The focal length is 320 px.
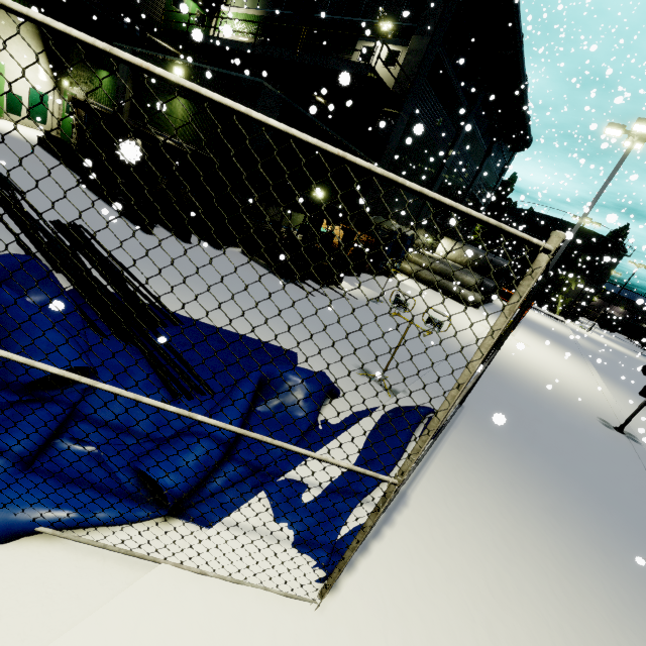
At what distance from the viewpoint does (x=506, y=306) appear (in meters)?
1.69

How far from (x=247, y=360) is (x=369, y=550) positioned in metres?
3.28

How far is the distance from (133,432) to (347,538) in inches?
95.5

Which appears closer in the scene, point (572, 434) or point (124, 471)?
point (124, 471)

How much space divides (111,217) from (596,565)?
859cm

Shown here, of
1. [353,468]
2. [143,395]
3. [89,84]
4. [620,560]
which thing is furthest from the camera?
[89,84]

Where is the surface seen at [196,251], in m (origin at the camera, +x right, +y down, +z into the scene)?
(-3.81, -2.14, 9.72)

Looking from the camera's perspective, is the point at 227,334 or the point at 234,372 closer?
the point at 234,372

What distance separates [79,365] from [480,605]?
15.1ft

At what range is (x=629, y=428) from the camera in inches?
398

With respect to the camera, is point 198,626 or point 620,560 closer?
point 198,626

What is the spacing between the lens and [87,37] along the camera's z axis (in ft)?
4.09

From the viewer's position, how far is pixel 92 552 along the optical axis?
2414 mm

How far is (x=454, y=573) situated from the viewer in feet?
10.7

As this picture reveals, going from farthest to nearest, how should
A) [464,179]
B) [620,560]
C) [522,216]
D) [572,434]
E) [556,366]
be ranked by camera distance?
[522,216], [464,179], [556,366], [572,434], [620,560]

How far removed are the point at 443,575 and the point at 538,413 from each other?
22.0 ft

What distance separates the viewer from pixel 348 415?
5234 millimetres

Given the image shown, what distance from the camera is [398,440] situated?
14.8 ft

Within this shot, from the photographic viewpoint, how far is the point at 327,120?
55.8ft

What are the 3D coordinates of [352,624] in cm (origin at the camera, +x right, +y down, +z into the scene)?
(23, 235, 252)

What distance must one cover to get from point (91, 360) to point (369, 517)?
3.64 m

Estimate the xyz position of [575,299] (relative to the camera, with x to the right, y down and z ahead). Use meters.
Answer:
(37.53, -3.52, 47.94)

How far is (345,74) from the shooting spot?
14.9ft
